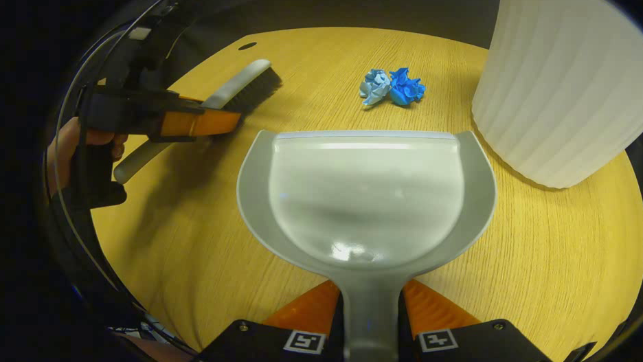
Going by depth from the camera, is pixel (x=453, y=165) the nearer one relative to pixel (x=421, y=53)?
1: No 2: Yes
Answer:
2
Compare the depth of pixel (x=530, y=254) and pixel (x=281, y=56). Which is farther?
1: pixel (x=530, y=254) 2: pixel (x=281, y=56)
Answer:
2
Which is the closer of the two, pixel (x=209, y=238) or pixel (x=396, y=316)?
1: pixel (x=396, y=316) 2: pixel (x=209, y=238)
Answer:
1
